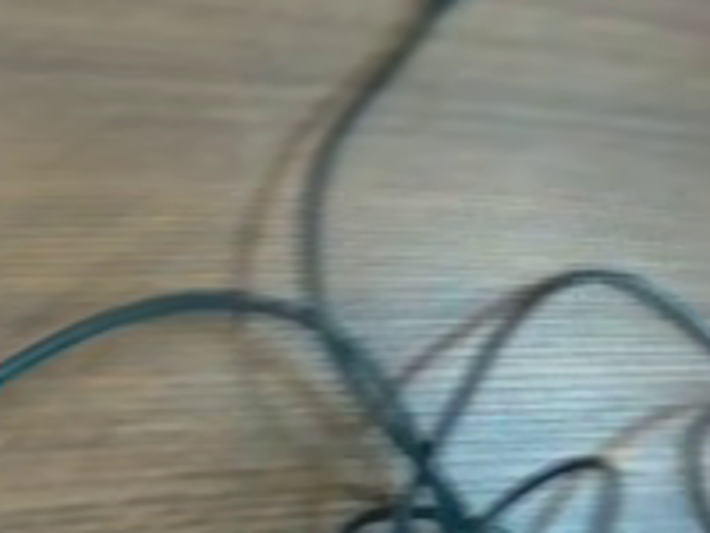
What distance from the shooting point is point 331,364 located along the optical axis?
29.5 centimetres

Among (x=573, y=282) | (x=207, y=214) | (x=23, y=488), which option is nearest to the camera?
(x=23, y=488)

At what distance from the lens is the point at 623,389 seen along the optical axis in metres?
0.343

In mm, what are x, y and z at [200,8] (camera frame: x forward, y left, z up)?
(287, 39, 63)

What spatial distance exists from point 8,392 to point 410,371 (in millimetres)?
107

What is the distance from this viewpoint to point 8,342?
254mm

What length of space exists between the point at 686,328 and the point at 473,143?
91mm

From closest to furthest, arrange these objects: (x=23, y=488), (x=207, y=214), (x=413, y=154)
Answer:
1. (x=23, y=488)
2. (x=207, y=214)
3. (x=413, y=154)

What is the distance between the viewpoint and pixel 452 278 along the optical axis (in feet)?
1.039

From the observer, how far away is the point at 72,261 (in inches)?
10.39

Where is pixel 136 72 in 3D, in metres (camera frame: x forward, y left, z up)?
(0.277, 0.053, 0.046)

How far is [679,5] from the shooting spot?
14.53 inches

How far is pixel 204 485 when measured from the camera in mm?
274

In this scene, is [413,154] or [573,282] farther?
[573,282]

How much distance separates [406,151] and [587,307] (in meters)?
0.073

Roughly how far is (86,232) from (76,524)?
0.068 m

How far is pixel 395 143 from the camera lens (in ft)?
1.023

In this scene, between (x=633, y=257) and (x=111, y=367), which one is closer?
(x=111, y=367)

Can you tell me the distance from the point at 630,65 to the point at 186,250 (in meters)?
0.154

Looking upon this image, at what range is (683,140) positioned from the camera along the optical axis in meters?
0.364

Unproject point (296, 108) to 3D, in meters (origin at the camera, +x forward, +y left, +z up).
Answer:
(0.298, 0.016, 0.040)

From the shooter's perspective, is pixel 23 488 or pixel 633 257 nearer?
pixel 23 488

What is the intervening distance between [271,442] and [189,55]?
0.097 m
